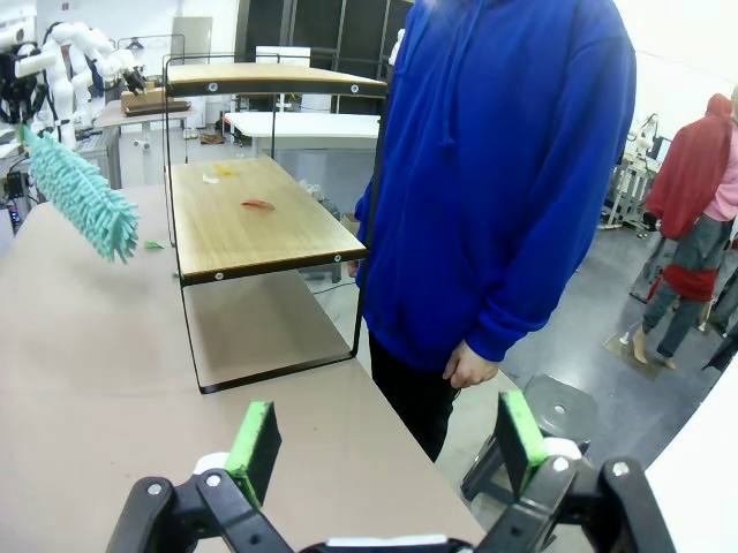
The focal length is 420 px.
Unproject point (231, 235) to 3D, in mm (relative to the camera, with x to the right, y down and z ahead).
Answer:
(-157, -59, 450)

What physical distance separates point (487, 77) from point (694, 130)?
6.004 ft

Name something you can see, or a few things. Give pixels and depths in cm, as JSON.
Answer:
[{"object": "shelf", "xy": [248, 220], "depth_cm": 49.1}, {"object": "blue hoodie", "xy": [507, 173], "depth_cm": 44.2}]

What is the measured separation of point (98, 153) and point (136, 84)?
463 mm

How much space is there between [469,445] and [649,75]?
5330 mm

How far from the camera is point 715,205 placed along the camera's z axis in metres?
1.460

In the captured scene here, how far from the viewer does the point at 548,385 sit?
119.6 cm

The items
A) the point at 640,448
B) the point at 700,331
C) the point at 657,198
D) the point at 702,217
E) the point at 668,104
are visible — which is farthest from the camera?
the point at 668,104

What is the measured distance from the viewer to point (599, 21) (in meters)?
0.338

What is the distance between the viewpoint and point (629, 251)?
332.5 cm

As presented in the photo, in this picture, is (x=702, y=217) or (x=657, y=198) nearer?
(x=702, y=217)

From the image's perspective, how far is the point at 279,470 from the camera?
0.384 metres

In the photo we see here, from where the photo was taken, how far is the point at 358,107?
6.632 metres

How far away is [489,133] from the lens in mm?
431

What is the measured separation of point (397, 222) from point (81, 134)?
8.493ft

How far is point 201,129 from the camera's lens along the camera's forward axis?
5182 mm

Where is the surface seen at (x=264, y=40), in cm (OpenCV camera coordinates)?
(-168.2, -394.5, 567.4)

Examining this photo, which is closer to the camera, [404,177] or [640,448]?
[404,177]
